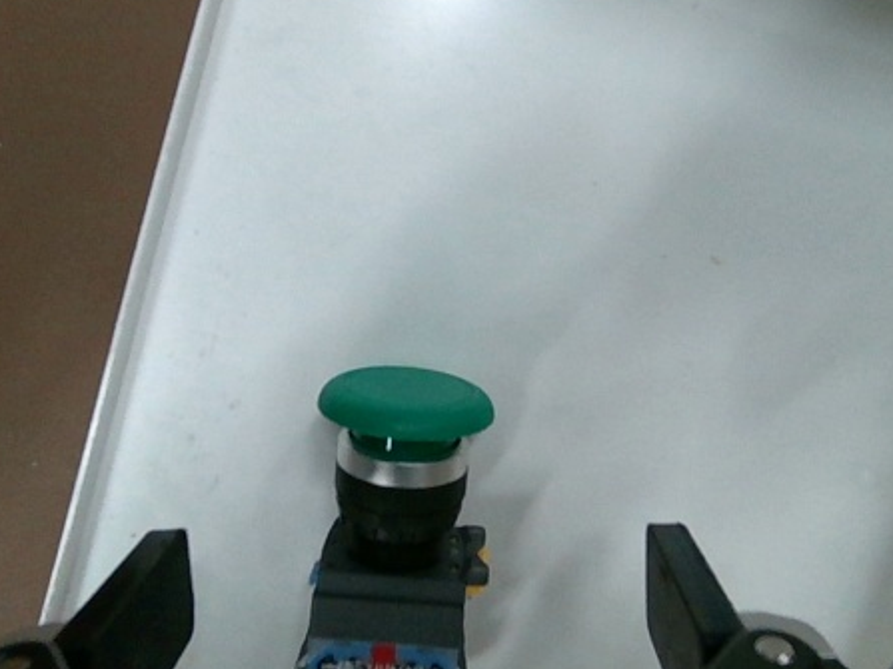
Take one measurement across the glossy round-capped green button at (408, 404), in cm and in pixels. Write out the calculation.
True size ≈ 3.7 cm
Opposite edges: (321, 396), (492, 412)
Size in pixels = √((492 - 321)² + (412 - 396)²) = 172 px
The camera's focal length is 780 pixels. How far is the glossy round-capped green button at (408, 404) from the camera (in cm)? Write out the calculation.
Depth = focal length × true size / size in pixels = 780 × 3.7 / 172 = 16.8 cm
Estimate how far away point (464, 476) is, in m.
0.170
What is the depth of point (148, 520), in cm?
19.4
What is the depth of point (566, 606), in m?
0.203
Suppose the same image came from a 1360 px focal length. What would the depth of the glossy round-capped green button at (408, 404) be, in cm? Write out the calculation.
Depth = focal length × true size / size in pixels = 1360 × 3.7 / 172 = 29.3 cm
